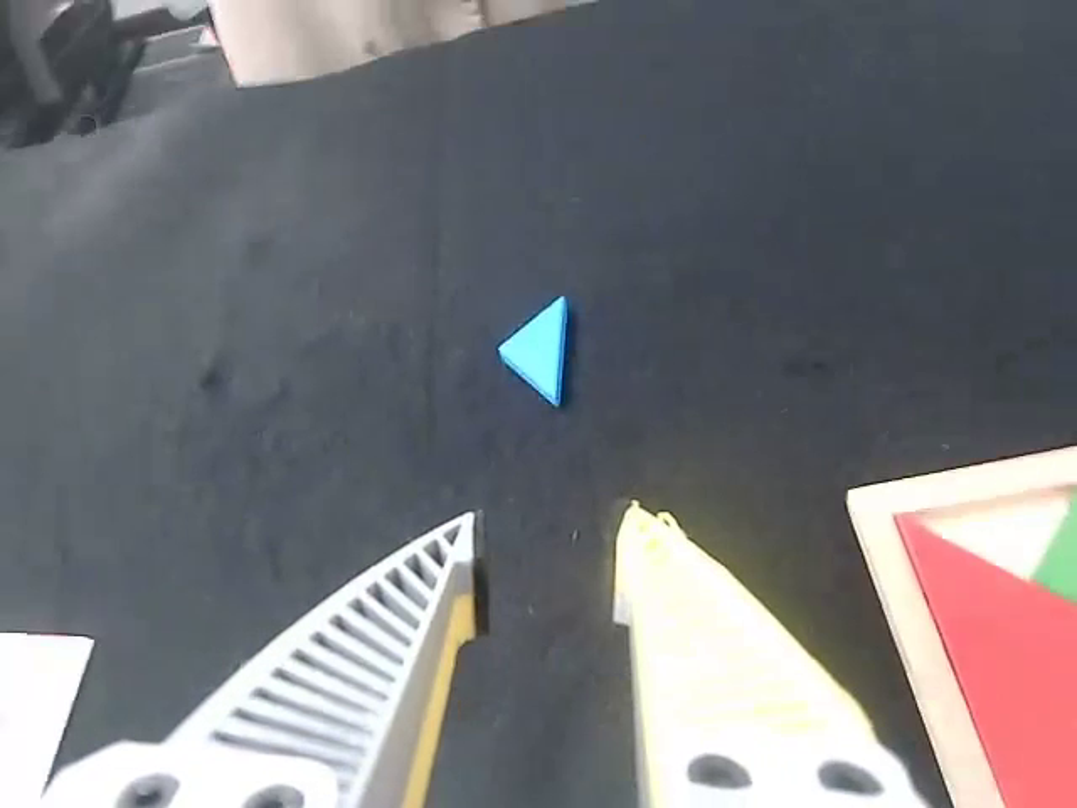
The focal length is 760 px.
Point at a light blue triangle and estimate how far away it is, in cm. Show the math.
Location: (542, 352)
Edge pixels: (498, 345), (567, 352)
Apparent span = sqrt((567 - 498)^2 + (352 - 345)^2) = 69 px
Real span: about 2.8 cm
Distance = focal length * real span / apparent span = 760 * 2.8 / 69 = 30.8 cm
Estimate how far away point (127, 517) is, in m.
0.305
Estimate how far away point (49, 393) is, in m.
0.350
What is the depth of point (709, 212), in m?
0.309
